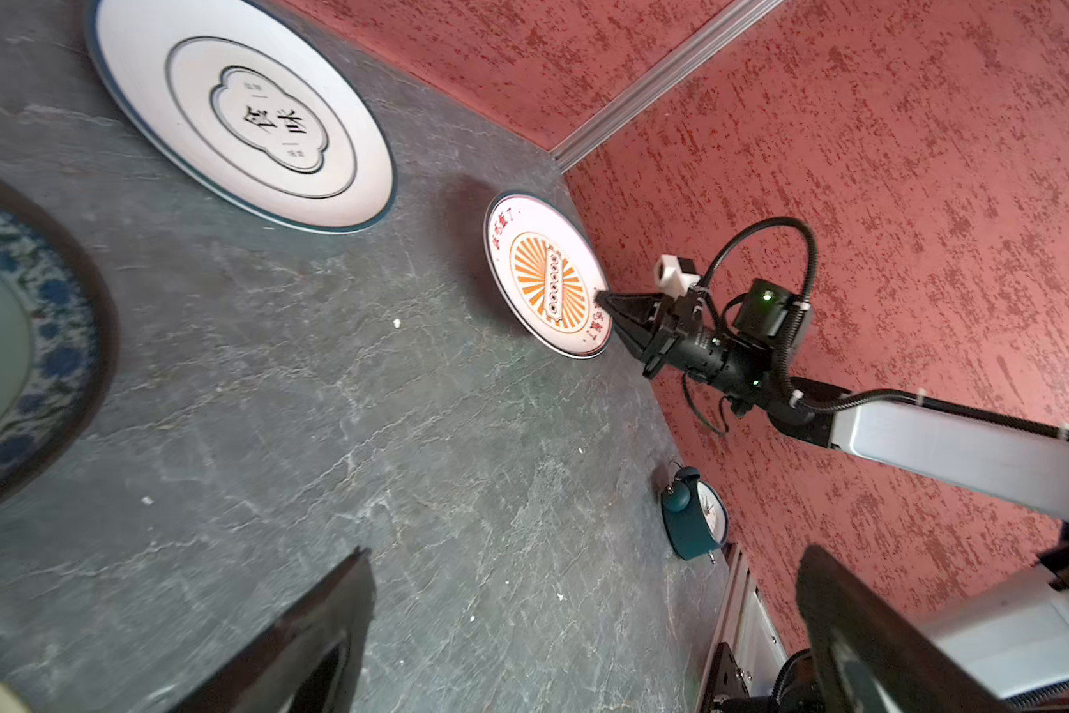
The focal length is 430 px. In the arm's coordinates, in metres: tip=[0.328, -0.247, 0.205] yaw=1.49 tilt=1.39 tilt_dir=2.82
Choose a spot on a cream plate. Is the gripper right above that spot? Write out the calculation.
Cream plate: at (227, 88)
Going straight down, the gripper lands at: (198, 692)
Gap right in the picture ~ -0.152 m (measured parallel to the ground, though from here the point appears right of the landing spot)
Gap up in the picture ~ 0.282 m
Picture right, in the arm's axes = (cos(yaw), sin(yaw)) = (cos(1.49), sin(1.49)) = (0.081, 0.997)
Picture up, in the arm's axes = (-sin(yaw), cos(yaw)) = (-0.997, 0.081)
Move = gap right * picture right + gap up * picture up = -0.152 * (0.081, 0.997) + 0.282 * (-0.997, 0.081) = (-0.293, -0.129) m
New position = tip + move = (0.328, -0.247) + (-0.293, -0.129) = (0.035, -0.376) m
Length of the move = sqrt((-0.293)**2 + (-0.129)**2) = 0.320 m
Lined up (within 0.02 m)? 0.320 >= 0.02, so no
